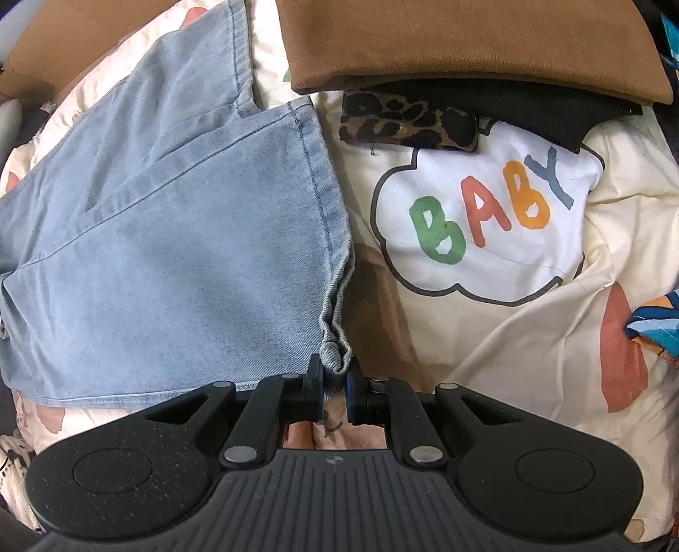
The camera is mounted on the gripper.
Q: Estimate how far from the lens the jeans located at x=169, y=255 is. (Unit: millimeters)
A: Roughly 220 millimetres
Q: How far into the scene is the point at x=146, y=306, counting from the camera in millimeters?
A: Roughly 227 millimetres
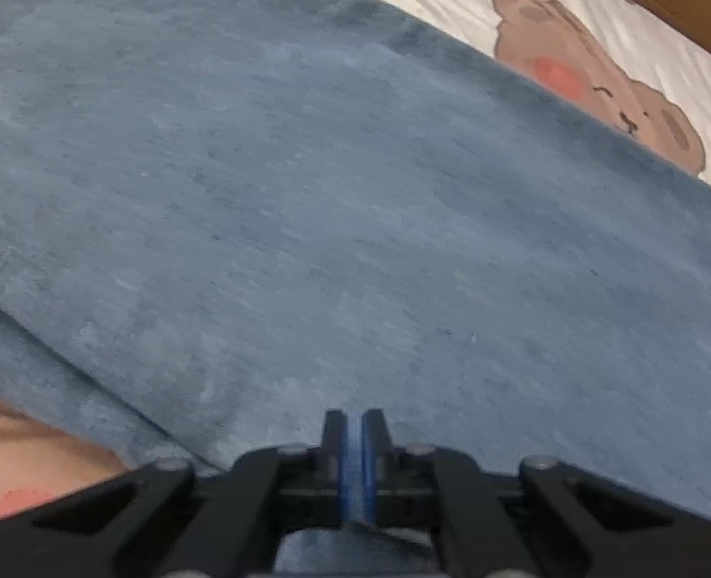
Q: Estimate how far from the lens the point at x=198, y=342 is. (Unit: millimeters)
A: Roughly 195 millimetres
Q: How far into the scene is the jeans located at x=279, y=214, counting from the camera in millimeters?
A: Roughly 226 millimetres
